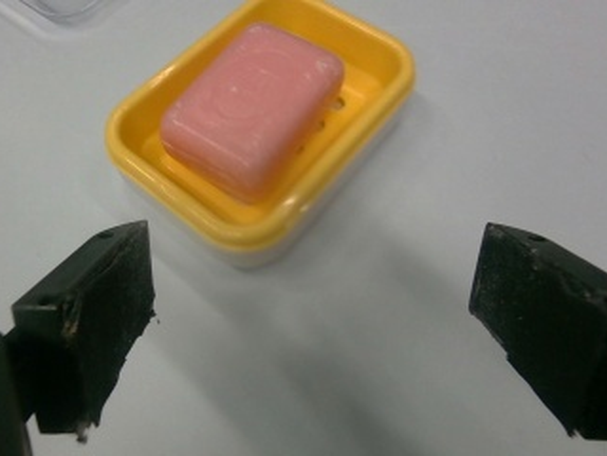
The actual distance between point x=435, y=38 and point x=274, y=19 is close to 101 millimetres.
A straight line from point x=177, y=259 to point x=63, y=230 would be 57 millimetres long.
Straight-line distance, point x=361, y=88 to point x=222, y=80: 75 millimetres.
The distance from the camera to point x=222, y=80 is 175 millimetres.
Point x=361, y=88 sits 214 millimetres from the camera.
